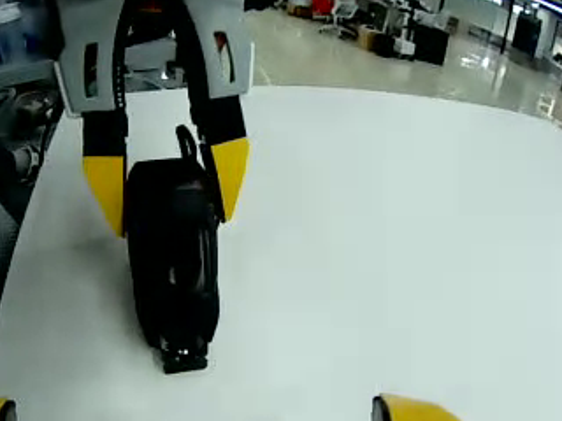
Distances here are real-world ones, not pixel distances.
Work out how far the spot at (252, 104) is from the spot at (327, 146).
13.5cm
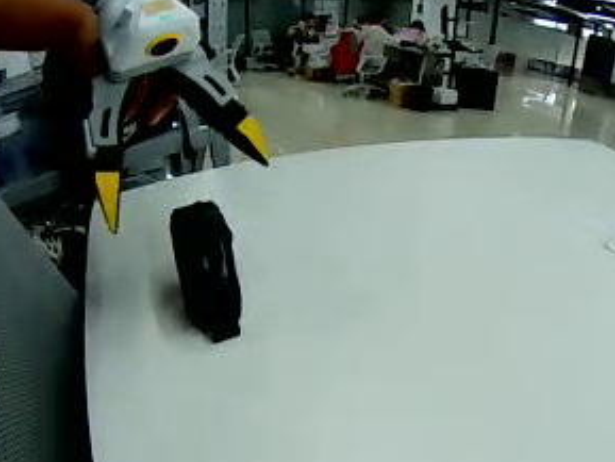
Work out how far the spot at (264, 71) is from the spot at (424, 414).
690.8cm
